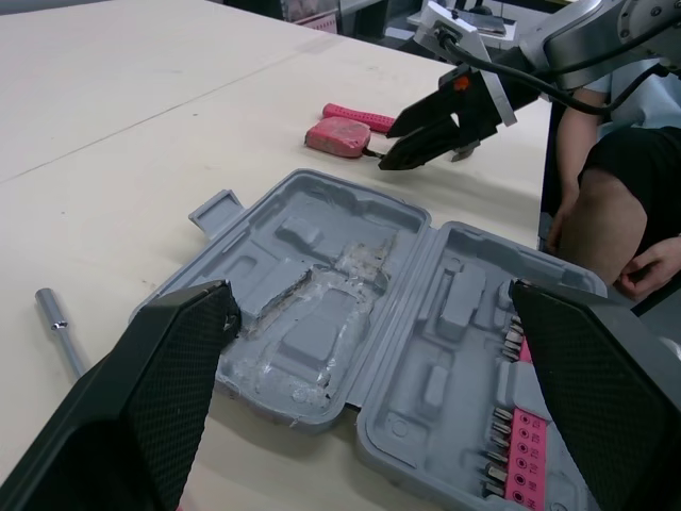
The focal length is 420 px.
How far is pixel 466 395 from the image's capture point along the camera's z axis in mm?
223

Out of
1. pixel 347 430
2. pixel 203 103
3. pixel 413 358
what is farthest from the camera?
pixel 203 103

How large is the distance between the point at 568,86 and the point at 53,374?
0.394m

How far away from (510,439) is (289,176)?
240 mm

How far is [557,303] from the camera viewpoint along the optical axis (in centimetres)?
8.2

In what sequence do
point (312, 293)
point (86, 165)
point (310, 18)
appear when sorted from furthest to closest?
point (310, 18)
point (86, 165)
point (312, 293)

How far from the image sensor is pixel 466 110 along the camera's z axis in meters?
0.345

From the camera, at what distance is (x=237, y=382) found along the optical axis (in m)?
0.211

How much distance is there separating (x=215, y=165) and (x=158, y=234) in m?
0.109

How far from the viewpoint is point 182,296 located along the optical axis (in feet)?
0.263

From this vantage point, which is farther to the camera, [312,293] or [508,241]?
[508,241]

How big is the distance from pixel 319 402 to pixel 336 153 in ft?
0.928

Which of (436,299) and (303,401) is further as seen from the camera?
(436,299)

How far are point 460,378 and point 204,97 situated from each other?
1.444ft

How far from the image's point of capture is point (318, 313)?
254 millimetres

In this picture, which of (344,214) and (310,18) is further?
(310,18)

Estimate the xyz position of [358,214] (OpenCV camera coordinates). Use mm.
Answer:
(16, -36, 337)

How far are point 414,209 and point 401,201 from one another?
0.012 metres

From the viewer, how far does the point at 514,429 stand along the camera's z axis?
201mm

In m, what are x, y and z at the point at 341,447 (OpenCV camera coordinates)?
(0.002, 0.090, 0.202)

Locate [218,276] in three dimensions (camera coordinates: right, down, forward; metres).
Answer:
(-0.074, 0.010, 0.262)

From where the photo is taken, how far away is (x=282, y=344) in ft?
0.766

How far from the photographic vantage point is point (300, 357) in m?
0.229
